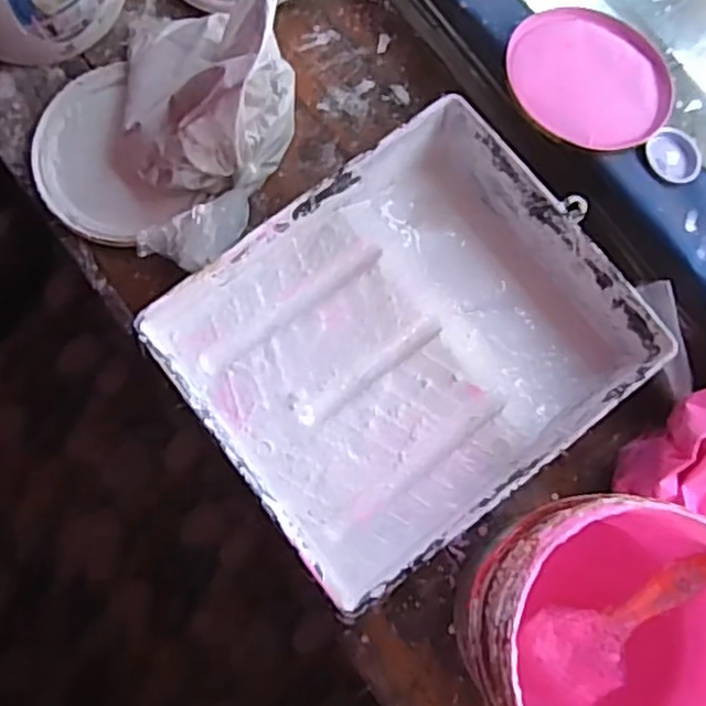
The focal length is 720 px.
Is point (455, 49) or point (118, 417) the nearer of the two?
point (455, 49)

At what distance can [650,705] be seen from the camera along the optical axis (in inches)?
21.49

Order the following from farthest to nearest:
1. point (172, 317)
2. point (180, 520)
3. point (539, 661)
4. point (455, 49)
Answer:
point (180, 520) > point (455, 49) > point (172, 317) > point (539, 661)

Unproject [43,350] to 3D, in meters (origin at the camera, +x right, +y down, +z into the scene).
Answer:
(-0.594, -0.005, 1.377)

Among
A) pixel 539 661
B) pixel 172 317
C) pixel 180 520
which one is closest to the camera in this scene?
pixel 539 661

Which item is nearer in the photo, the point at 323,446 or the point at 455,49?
the point at 323,446

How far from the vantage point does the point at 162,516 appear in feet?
4.318

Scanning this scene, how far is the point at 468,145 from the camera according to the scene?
638mm

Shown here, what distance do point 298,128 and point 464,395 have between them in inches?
11.79

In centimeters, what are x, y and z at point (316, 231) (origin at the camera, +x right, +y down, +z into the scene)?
(-3.2, -10.7, 62.8)

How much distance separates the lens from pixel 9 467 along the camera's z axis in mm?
1352

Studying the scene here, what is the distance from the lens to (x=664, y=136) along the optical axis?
62.7 cm

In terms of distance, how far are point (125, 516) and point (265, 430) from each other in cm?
85.7

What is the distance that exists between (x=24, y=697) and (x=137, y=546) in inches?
12.65

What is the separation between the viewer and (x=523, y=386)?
24.52 inches

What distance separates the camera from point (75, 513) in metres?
1.342

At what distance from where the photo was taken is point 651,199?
0.610 metres

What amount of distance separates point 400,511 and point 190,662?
0.865 metres

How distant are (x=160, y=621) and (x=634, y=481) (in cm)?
98.0

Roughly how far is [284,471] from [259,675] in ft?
2.720

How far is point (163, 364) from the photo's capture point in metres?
0.569

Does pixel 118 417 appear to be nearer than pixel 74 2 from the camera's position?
No

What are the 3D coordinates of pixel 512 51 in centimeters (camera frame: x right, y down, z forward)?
(13.8, -26.1, 62.0)
